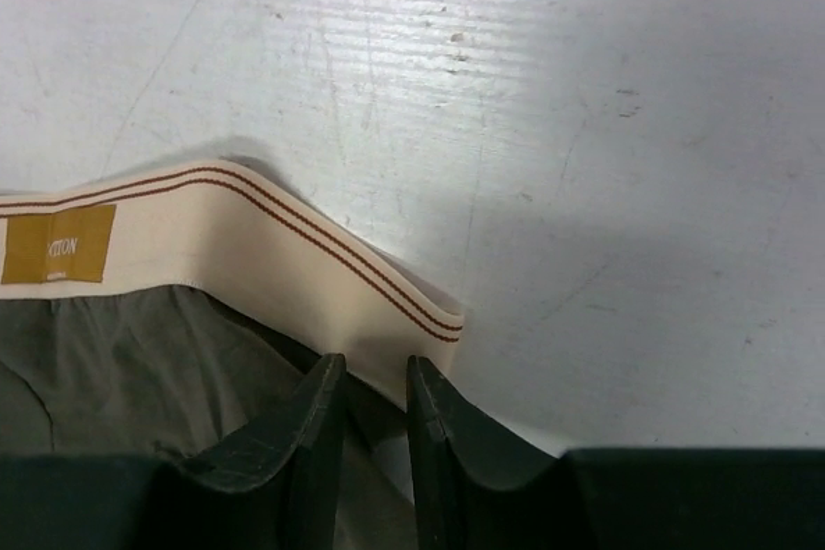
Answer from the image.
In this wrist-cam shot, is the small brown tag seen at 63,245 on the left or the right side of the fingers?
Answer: left
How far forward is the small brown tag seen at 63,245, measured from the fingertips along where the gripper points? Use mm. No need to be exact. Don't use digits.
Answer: forty-one millimetres
